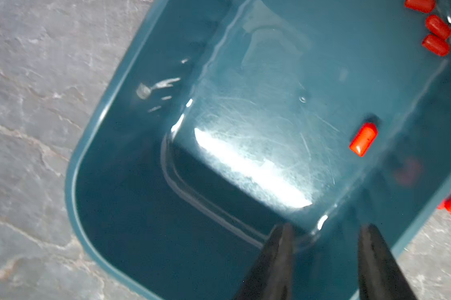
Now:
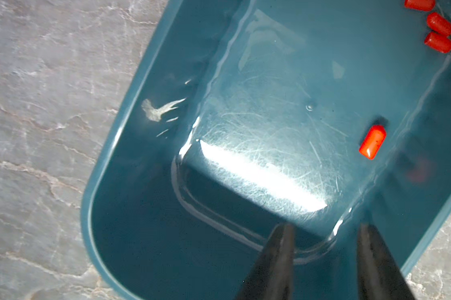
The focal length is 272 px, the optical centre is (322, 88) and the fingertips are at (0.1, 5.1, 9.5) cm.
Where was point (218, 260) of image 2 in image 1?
[199, 242]
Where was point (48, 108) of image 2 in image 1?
[46, 76]
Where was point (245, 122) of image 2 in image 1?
[237, 108]
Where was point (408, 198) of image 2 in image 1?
[393, 198]
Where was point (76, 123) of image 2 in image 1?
[72, 94]
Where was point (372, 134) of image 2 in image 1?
[363, 131]
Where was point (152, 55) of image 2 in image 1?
[146, 32]
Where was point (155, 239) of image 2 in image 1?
[138, 215]
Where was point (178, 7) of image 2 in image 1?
out of view
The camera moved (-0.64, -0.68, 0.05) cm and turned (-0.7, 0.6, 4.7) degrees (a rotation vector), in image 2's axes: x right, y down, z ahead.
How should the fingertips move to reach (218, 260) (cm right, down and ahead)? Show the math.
Same point in image 1: (199, 242)
Lens distortion: small, but non-square pixels can throw off triangulation
Depth ≈ 18.5 cm
Right of the camera ≈ -7.2 cm
Down from the camera ≈ 11.0 cm
From the fingertips = (right, down, depth) - fingertips = (-7.2, 11.0, 18.5) - (0.1, 5.1, 9.5) = (-7.3, 5.9, 9.0) cm
Between the fingers? no
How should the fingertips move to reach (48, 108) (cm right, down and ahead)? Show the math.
Same point in image 1: (46, 76)
Lens distortion: small, but non-square pixels can throw off triangulation
Depth ≈ 19.1 cm
Right of the camera ≈ -19.4 cm
Down from the camera ≈ 1.3 cm
From the fingertips = (right, down, depth) - fingertips = (-19.4, 1.3, 19.1) - (0.1, 5.1, 9.5) = (-19.5, -3.8, 9.6) cm
Between the fingers? no
